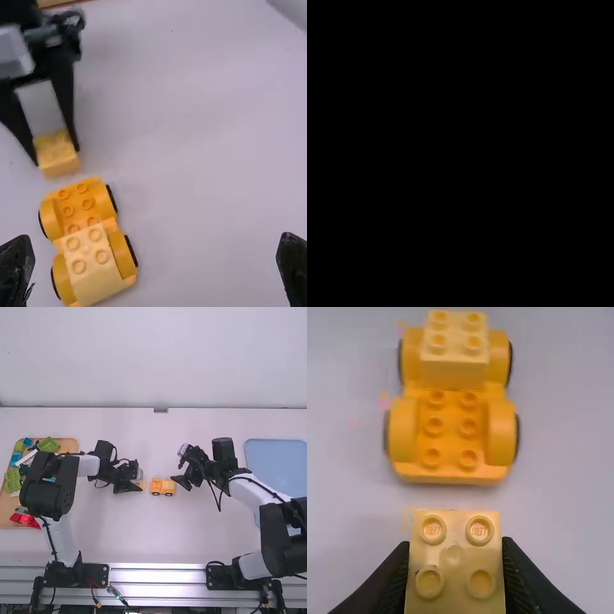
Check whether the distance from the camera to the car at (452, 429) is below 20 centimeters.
yes

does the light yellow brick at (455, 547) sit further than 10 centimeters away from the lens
no

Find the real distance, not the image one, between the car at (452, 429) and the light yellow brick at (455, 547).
roughly 5.4 centimeters

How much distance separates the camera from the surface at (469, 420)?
It's about 11.7 centimeters away.

